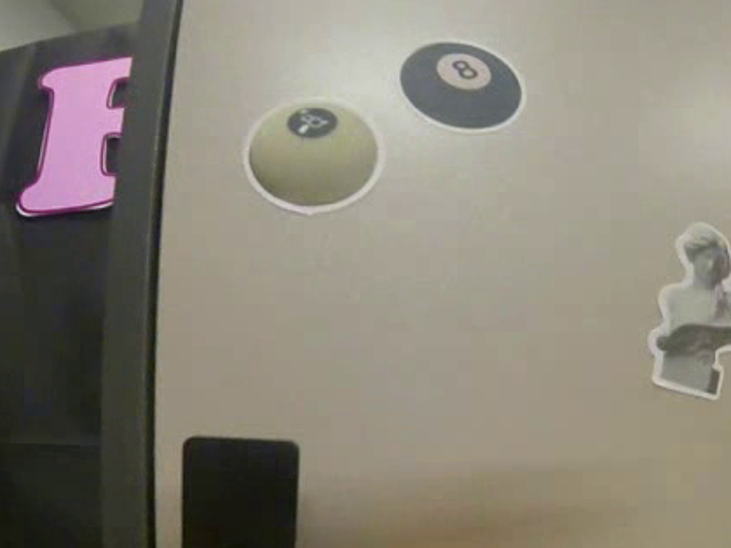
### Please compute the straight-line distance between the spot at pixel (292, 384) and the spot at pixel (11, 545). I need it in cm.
about 70 cm

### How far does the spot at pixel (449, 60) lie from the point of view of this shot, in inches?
about 7 in

